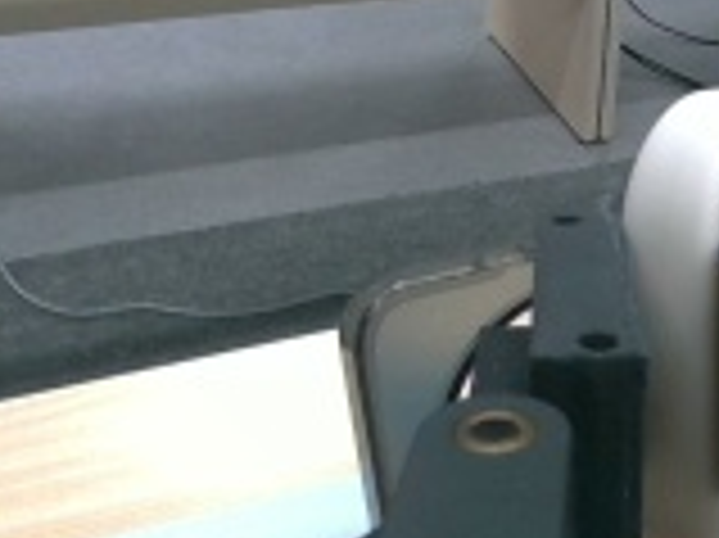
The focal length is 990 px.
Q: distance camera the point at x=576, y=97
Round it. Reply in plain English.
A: 1.8 meters from the camera.
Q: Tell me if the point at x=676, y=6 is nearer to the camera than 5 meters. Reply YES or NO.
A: YES
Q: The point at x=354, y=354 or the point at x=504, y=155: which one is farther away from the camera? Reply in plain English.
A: It would be the point at x=504, y=155.
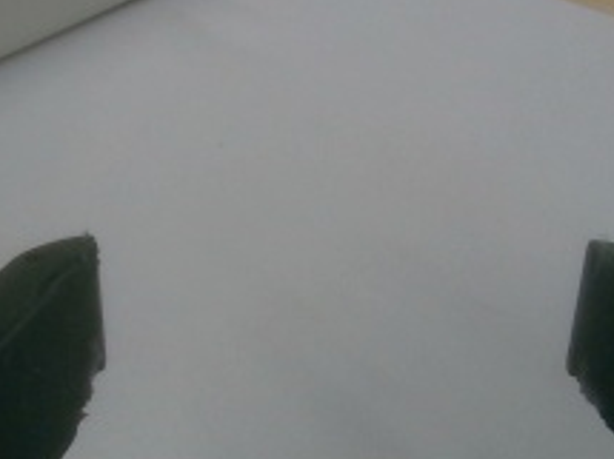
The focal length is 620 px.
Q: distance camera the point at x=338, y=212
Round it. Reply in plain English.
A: 0.3 meters from the camera.
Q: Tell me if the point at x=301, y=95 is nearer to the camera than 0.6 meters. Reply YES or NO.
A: YES
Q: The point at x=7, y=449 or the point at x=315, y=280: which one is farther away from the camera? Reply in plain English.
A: It would be the point at x=315, y=280.
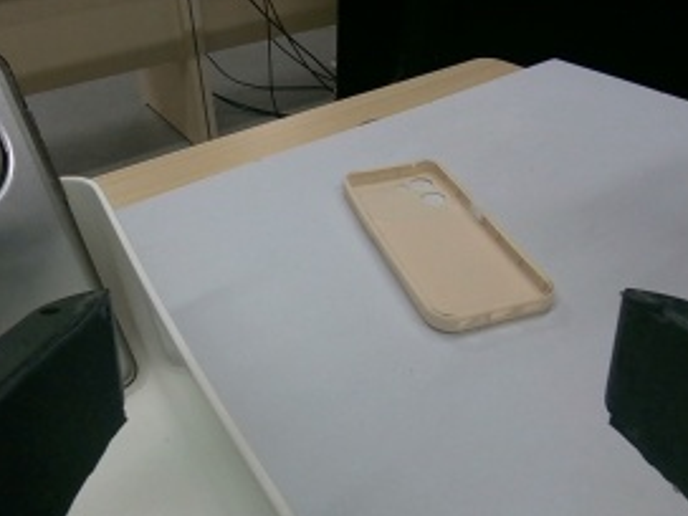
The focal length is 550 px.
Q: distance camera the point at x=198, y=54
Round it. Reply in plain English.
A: 1.7 meters from the camera.
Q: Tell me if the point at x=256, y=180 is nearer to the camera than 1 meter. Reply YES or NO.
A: YES
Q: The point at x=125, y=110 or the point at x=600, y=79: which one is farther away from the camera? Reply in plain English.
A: It would be the point at x=125, y=110.
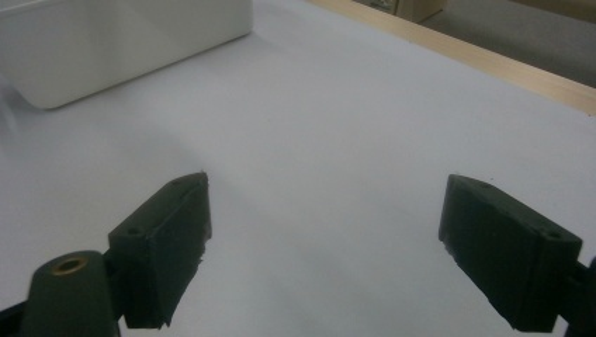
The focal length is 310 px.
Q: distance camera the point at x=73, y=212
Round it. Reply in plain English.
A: 0.2 meters from the camera.
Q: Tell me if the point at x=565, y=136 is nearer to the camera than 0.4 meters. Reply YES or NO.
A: YES
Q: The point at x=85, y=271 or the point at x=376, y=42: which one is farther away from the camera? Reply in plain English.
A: It would be the point at x=376, y=42.
